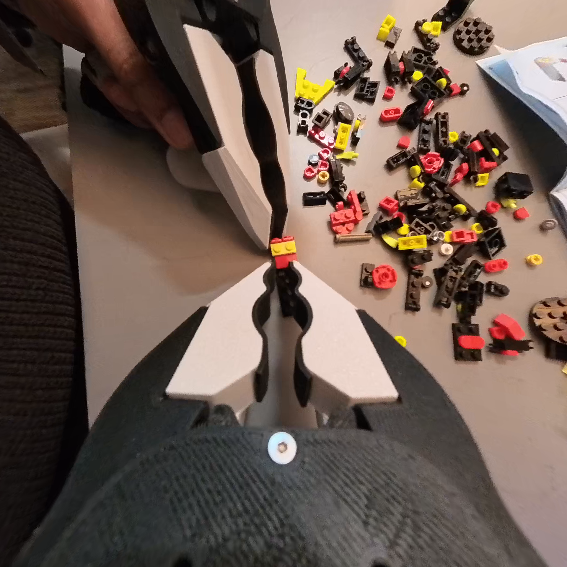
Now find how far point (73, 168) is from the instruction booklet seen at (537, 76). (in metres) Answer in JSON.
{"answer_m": 0.346}
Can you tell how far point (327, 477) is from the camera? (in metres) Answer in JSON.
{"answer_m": 0.045}
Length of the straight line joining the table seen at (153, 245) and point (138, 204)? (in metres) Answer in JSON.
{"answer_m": 0.032}
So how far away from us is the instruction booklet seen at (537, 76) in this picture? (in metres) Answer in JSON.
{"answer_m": 0.178}
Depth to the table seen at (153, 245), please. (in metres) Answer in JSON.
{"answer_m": 0.162}
